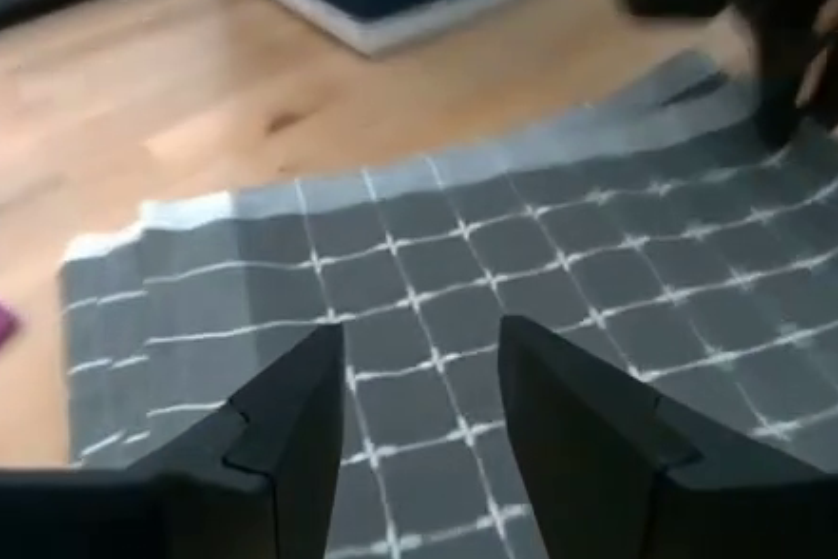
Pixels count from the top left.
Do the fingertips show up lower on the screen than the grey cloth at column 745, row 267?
yes
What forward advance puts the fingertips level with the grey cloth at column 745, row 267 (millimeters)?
159 mm
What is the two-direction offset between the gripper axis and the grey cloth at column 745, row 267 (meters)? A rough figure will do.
0.16 m right, 0.05 m down
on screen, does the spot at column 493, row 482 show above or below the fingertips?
below
